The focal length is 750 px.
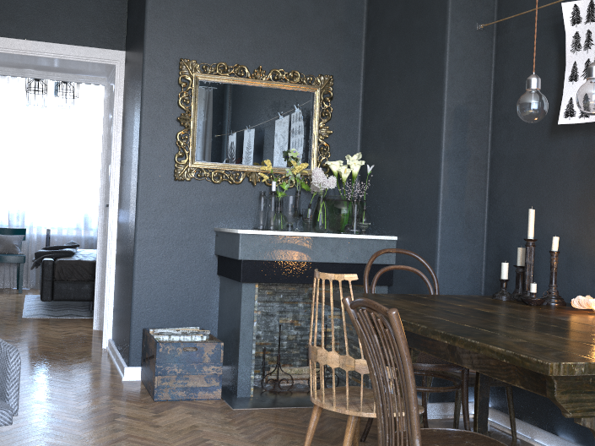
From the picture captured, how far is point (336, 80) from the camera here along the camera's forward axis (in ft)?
16.7

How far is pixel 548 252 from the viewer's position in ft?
12.1

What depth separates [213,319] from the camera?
190 inches

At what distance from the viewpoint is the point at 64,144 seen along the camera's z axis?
32.4 ft

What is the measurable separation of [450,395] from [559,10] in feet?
6.83

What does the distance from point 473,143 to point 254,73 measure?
4.98ft

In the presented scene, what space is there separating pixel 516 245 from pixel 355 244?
3.15 feet

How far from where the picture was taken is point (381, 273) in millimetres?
3605

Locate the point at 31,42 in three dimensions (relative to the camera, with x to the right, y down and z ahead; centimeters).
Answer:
(-196, -133, 546)

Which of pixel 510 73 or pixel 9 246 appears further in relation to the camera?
pixel 9 246

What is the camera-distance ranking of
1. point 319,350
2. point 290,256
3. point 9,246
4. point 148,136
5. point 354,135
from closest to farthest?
point 319,350
point 290,256
point 148,136
point 354,135
point 9,246

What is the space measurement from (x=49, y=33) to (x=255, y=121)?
6.13ft

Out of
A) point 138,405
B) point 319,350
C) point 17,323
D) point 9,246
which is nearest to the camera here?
point 319,350

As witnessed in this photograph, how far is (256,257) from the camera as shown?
428 cm

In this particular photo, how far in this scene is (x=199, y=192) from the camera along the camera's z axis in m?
4.77

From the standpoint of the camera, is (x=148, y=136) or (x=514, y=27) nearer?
(x=514, y=27)

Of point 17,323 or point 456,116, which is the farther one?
point 17,323

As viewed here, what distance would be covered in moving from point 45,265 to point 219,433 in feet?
13.8

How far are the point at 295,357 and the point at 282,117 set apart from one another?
1587 mm

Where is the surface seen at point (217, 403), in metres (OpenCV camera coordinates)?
(-0.45, 1.00, 4.15)

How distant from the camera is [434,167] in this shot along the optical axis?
13.7 ft

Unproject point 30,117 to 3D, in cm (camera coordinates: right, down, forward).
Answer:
(-352, -139, 978)

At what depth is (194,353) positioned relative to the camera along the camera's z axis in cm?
418
